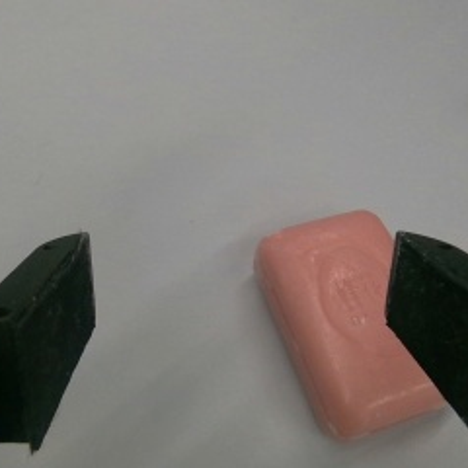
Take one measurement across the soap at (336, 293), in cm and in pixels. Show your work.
True span ≈ 7.5 cm
Endpoints: (312, 221), (381, 428)
Span in pixels = √((381 - 312)² + (428 - 221)²) = 218 px
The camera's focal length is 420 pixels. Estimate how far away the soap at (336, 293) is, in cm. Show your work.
Depth = focal length × true span / span in pixels = 420 × 7.5 / 218 = 14.4 cm
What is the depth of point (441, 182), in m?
0.21
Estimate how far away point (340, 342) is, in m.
0.14
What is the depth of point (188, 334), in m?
0.17
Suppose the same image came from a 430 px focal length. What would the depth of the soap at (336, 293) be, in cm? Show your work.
Depth = focal length × true span / span in pixels = 430 × 7.5 / 218 = 14.8 cm
